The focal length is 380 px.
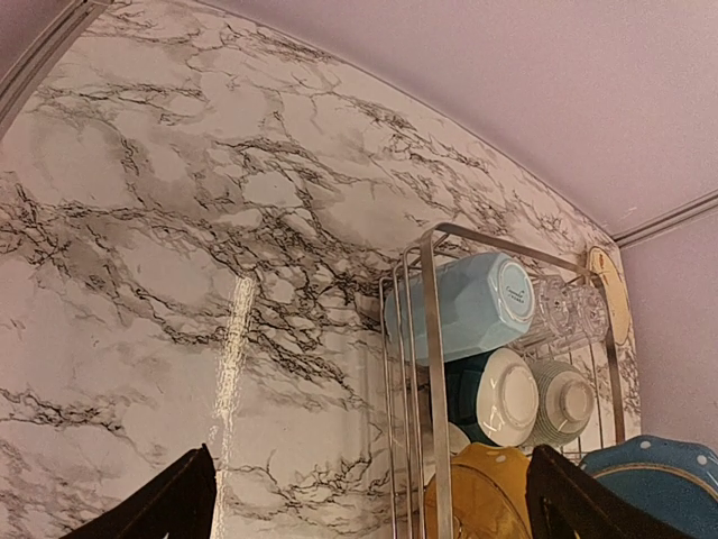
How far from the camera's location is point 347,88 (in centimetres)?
44.2

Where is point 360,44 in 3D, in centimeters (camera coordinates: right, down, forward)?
(-0.8, -31.9, 45.3)

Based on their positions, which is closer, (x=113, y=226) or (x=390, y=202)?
(x=113, y=226)

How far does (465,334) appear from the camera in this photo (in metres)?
0.27

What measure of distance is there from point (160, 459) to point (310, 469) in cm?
11.9

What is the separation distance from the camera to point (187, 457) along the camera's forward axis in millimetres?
84

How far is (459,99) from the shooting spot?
20.81 inches

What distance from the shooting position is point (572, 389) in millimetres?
359

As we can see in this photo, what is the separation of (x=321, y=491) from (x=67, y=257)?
274 mm

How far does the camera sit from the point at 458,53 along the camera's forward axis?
0.45m

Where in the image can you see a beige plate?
[609, 292]

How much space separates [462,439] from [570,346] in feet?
0.53

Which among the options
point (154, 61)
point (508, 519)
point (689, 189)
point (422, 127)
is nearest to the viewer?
point (508, 519)

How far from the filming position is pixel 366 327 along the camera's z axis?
0.35 m

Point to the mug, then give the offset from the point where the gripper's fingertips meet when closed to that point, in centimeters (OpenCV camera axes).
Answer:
(471,303), offset (7.3, -3.4, 16.7)

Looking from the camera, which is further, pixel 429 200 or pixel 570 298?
pixel 429 200

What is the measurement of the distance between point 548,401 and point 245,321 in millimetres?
315

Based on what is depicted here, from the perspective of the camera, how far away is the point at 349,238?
14.61 inches

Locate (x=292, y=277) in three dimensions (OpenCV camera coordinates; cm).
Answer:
(-6.5, 0.1, 32.6)
